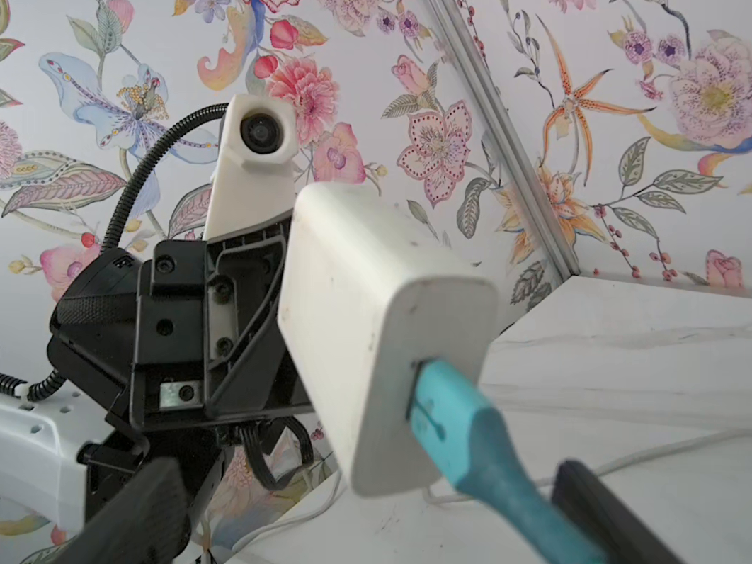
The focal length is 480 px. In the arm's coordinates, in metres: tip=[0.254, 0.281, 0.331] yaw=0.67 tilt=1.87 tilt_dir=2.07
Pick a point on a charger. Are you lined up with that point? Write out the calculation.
Charger: at (387, 331)
Going straight down, the gripper lands at: (369, 495)
Error right in the image ≈ 0.019 m
Error up in the image ≈ -0.008 m (measured parallel to the ground, though from here the point appears above the landing spot)
Image right, in the arm's axes = (cos(yaw), sin(yaw)) = (cos(0.67), sin(0.67)) = (0.784, 0.621)
Image up, in the arm's axes = (-sin(yaw), cos(yaw)) = (-0.621, 0.784)
Move = error right × image right + error up × image up = 0.019 × (0.784, 0.621) + (-0.008) × (-0.621, 0.784) = (0.020, 0.006) m
Goal = tip + move = (0.254, 0.281) + (0.020, 0.006) = (0.274, 0.287) m
Length of the move = √(0.020² + 0.006²) = 0.021 m
Lined up (within 0.02 m)? 0.021 ≥ 0.02, so no
